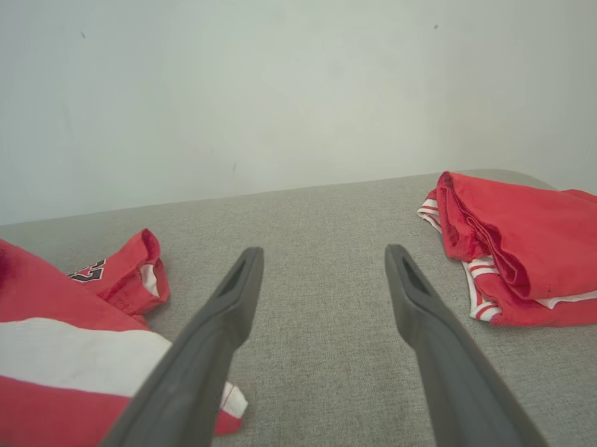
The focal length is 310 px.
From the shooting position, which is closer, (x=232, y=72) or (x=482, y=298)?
(x=482, y=298)

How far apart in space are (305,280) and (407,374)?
0.109 meters

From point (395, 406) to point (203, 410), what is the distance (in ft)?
0.438

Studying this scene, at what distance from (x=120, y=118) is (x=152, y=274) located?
44.8cm

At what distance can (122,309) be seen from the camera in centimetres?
22.8

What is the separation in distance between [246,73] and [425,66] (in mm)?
309

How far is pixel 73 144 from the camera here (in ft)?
1.996

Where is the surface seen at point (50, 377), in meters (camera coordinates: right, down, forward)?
(-0.132, 0.082, 0.166)

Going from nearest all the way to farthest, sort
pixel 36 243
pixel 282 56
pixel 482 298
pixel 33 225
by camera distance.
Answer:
pixel 482 298 → pixel 36 243 → pixel 33 225 → pixel 282 56

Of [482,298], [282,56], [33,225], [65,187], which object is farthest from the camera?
[65,187]

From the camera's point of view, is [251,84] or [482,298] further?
[251,84]

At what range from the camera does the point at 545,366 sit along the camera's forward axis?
0.516ft

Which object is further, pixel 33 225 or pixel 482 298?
pixel 33 225

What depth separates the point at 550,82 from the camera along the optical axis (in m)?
0.521

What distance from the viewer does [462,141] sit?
0.574m

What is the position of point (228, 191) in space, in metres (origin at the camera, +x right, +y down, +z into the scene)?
(-0.138, -0.064, 0.638)

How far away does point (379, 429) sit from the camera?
14.8cm

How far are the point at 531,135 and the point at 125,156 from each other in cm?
78.7

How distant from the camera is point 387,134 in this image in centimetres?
57.7

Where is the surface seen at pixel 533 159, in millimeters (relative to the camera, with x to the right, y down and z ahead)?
(487, -136, 581)

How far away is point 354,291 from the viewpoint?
0.232 meters

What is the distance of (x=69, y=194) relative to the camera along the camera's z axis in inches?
25.55

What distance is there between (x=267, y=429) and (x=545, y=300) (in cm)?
19.0
